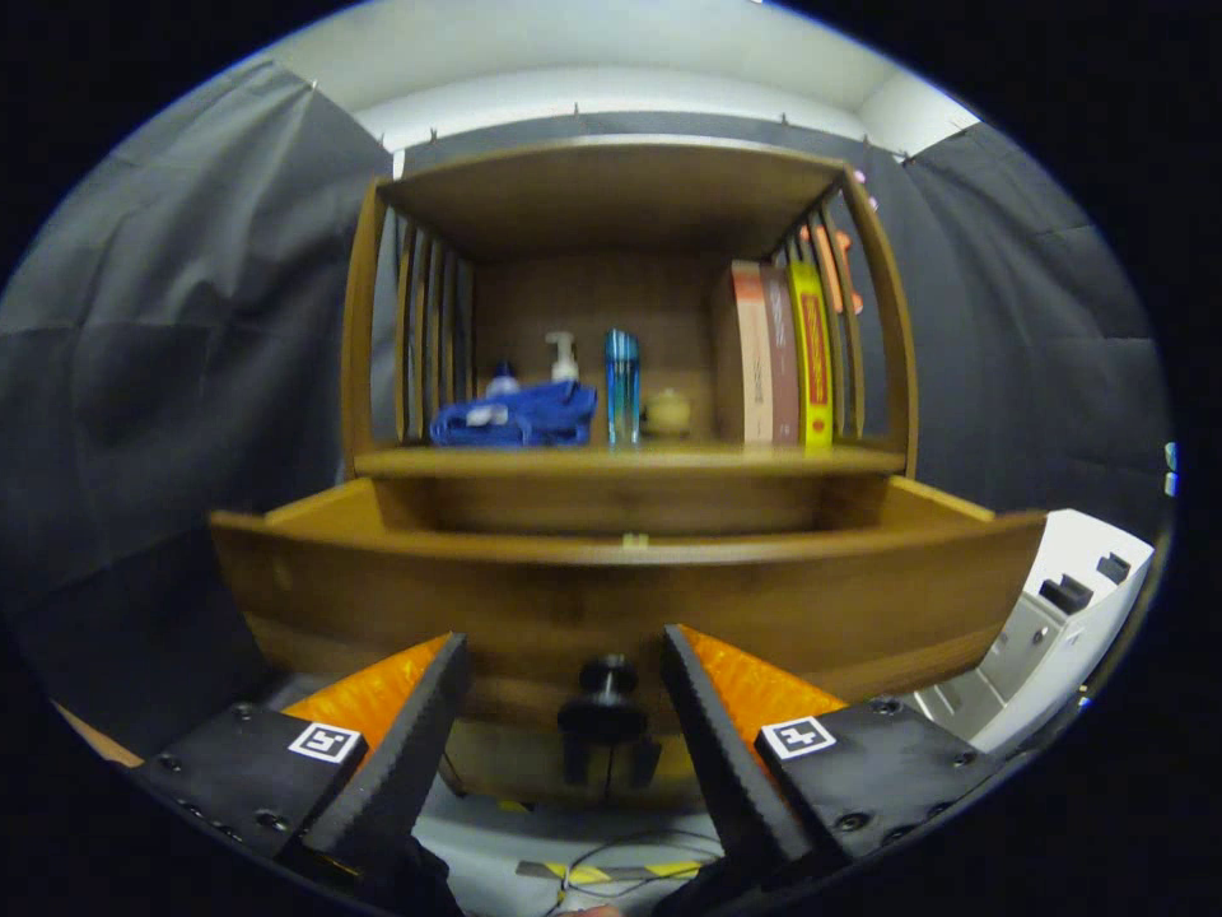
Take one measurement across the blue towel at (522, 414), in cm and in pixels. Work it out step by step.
Actual size ≈ 19.3 cm
Edges: (435, 418), (594, 411)
Size in pixels = sqrt((594 - 435)^2 + (418 - 411)^2) = 159 px
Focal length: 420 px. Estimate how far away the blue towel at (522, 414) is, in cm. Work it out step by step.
Distance = focal length * actual size / size in pixels = 420 * 19.3 / 159 = 51.0 cm
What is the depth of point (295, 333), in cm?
76.7
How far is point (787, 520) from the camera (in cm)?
47.5
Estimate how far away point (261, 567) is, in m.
0.195
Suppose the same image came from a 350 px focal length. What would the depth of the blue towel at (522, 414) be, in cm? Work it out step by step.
Distance = focal length * actual size / size in pixels = 350 * 19.3 / 159 = 42.5 cm
